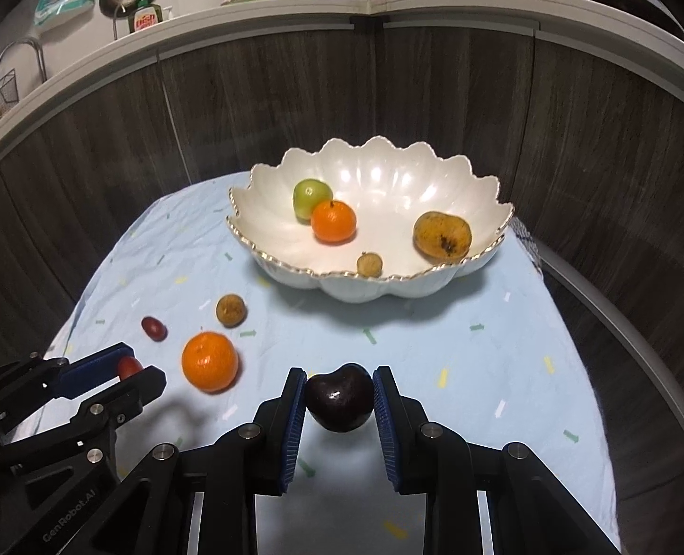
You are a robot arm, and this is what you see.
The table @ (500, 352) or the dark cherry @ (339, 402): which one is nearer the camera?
the dark cherry
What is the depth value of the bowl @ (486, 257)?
~20.6cm
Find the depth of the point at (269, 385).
~20.0cm
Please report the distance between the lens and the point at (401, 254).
~28.8cm
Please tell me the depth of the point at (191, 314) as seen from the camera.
~25.5cm
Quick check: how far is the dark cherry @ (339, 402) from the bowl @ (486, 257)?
~16.6cm
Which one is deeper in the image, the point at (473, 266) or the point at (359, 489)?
the point at (473, 266)
